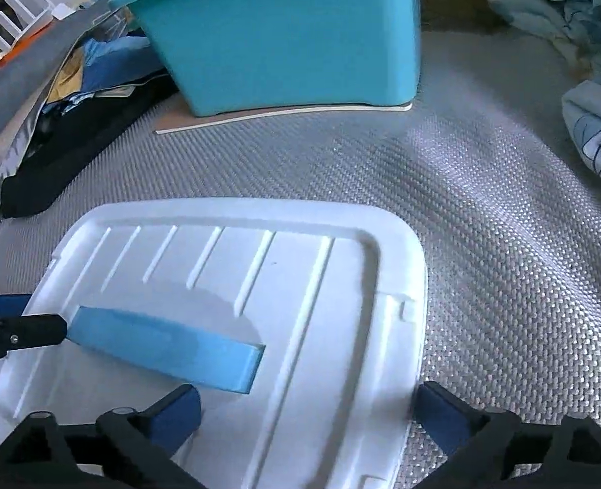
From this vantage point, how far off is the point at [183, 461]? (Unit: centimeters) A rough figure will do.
13 cm
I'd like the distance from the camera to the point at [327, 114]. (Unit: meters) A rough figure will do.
0.30 m
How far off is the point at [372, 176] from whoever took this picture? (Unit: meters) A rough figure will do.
0.24 m
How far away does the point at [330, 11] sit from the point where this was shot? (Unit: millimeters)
232 mm
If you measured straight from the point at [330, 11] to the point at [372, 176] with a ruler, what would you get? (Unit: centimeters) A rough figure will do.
12 cm
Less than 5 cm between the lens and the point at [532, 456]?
no
